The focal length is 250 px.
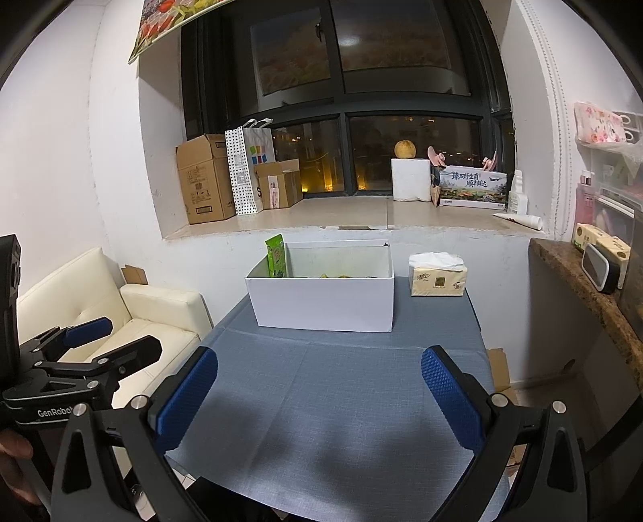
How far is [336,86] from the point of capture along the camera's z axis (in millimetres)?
911

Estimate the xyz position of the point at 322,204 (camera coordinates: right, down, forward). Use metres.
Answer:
(0.021, -0.312, 1.027)

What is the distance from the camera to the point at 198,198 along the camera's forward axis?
98.1 centimetres

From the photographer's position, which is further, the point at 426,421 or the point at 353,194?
the point at 353,194

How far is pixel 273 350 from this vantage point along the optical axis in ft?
1.480

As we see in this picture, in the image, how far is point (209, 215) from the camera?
3.309ft

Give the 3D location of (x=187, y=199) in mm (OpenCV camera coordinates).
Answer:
(-606, -365, 1001)

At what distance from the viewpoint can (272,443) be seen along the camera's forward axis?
0.276 meters

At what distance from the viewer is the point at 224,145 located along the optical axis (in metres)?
0.914

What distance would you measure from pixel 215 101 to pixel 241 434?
1.542 m

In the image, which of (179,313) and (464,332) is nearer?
(464,332)

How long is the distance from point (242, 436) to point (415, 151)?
1115 mm

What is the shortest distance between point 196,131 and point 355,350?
1.358m

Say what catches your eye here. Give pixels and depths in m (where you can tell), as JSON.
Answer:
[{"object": "stone counter", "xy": [579, 281]}, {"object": "white open box", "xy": [322, 299], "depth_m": 0.454}, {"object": "tissue pack", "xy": [437, 275], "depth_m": 0.515}, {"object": "green snack packet", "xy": [276, 257], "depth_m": 0.584}, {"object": "blue-clothed table", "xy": [334, 393], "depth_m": 0.349}]

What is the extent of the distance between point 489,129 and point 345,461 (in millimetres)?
1323

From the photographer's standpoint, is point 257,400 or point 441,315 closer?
point 257,400

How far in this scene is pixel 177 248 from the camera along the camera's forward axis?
2.980ft

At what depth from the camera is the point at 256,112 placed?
3.655 ft
